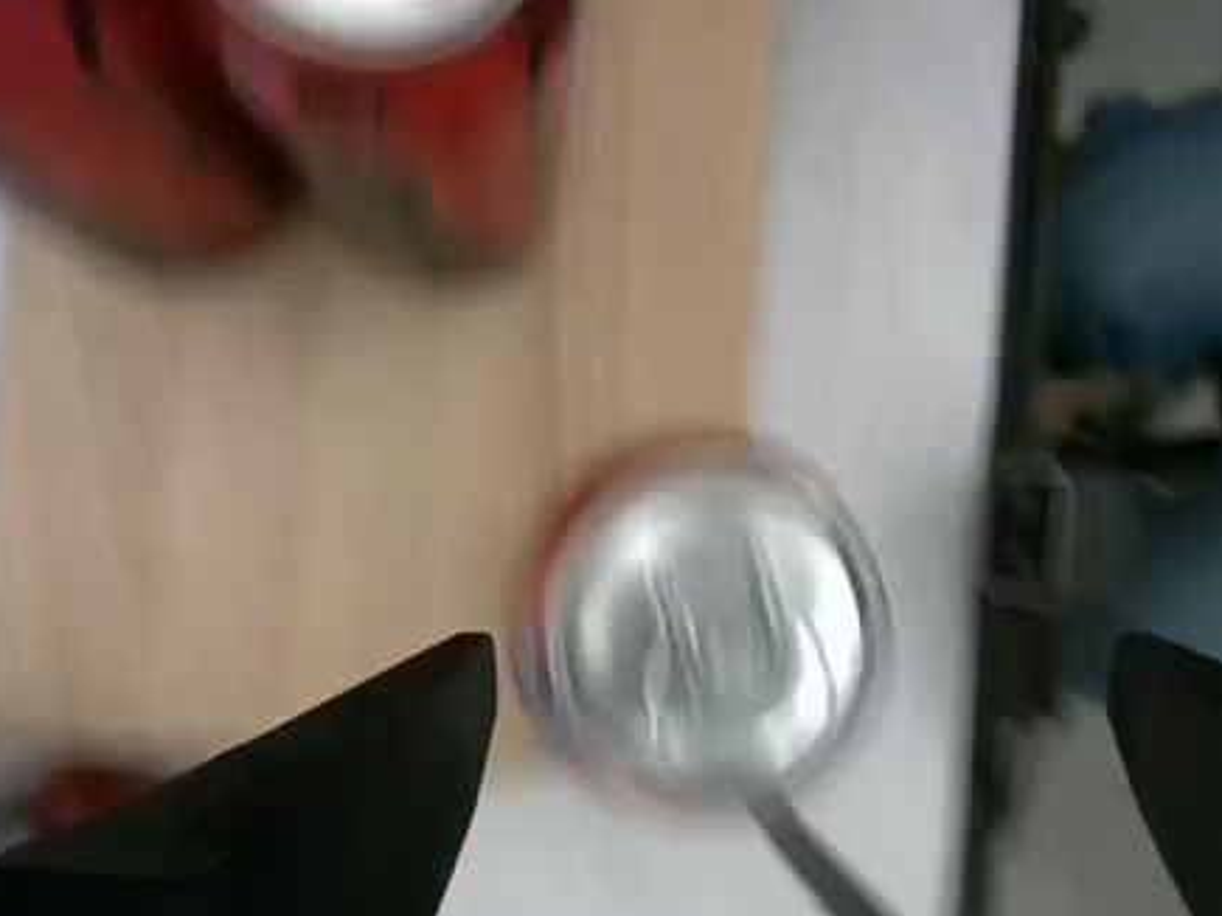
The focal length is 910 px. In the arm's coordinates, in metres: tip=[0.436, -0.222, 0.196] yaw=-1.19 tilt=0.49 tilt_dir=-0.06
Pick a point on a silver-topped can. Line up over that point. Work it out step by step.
Silver-topped can: pixel (709, 627)
Going straight down, the gripper lands at: (633, 631)
Error right in the picture ≈ 0.021 m
Error up in the picture ≈ 0.001 m
Picture right, in the arm's axes = (cos(yaw), sin(yaw)) = (cos(-1.19), sin(-1.19)) = (0.372, -0.928)
Picture up, in the arm's axes = (-sin(yaw), cos(yaw)) = (0.928, 0.372)
Move = error right × picture right + error up × picture up = 0.021 × (0.372, -0.928) + 0.001 × (0.928, 0.372) = (0.009, -0.019) m
Goal = tip + move = (0.436, -0.222) + (0.009, -0.019) = (0.445, -0.241) m
Length of the move = √(0.009² + (-0.019)²) = 0.021 m
Lined up to begin with (within 0.02 m)? 0.021 ≥ 0.02, so no
